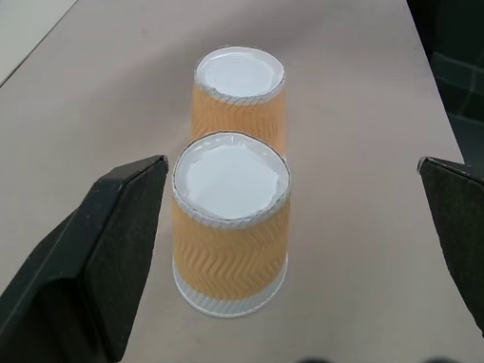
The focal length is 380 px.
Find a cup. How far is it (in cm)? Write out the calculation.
Location: (230, 178)
Opposite edges: (173, 225), (288, 225)
Span in pixels = 288 - 173 = 115 px
True span: about 5.2 cm
Distance = focal length * true span / span in pixels = 380 * 5.2 / 115 = 17.2 cm
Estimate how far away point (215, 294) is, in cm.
17.8
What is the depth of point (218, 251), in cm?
15.8
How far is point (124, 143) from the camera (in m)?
0.28
